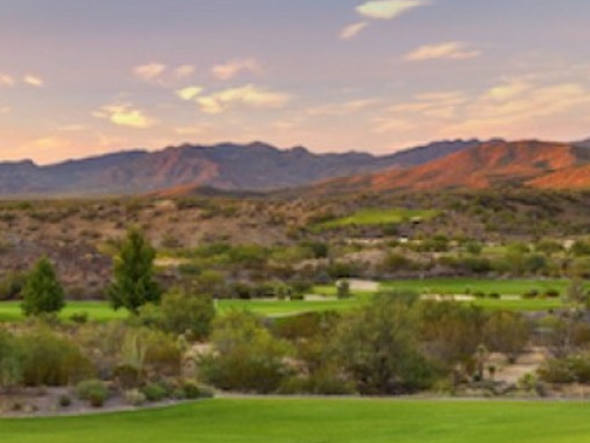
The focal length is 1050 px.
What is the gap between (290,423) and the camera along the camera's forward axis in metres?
30.4

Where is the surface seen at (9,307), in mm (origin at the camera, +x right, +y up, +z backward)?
(-15625, -4734, -57137)

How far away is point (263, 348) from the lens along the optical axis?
39849mm

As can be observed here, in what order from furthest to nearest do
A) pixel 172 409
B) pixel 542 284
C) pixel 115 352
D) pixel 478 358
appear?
pixel 542 284
pixel 478 358
pixel 115 352
pixel 172 409

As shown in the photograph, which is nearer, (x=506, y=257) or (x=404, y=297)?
(x=404, y=297)

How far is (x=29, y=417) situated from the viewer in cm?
3188

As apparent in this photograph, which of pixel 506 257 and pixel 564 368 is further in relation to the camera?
pixel 506 257

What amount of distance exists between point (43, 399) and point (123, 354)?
168 inches

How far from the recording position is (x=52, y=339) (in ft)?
119

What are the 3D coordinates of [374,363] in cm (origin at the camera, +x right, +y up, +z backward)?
(292, -527, -3868)

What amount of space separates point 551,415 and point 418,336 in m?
12.4

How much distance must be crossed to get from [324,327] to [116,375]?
426 inches

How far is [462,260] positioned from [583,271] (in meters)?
9.83

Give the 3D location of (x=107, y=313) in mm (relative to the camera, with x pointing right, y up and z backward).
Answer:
(-9947, -4883, -55252)

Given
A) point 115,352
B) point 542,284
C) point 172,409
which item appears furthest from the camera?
point 542,284

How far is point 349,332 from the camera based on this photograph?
127ft

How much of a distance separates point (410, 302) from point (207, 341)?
9828mm

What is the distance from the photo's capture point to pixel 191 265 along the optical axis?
7626cm

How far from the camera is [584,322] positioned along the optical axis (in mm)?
52063

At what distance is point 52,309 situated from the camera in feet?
159

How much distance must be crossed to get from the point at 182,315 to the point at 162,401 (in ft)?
38.9

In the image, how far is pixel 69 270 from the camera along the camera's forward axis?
75740mm

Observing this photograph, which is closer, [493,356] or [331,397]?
[331,397]
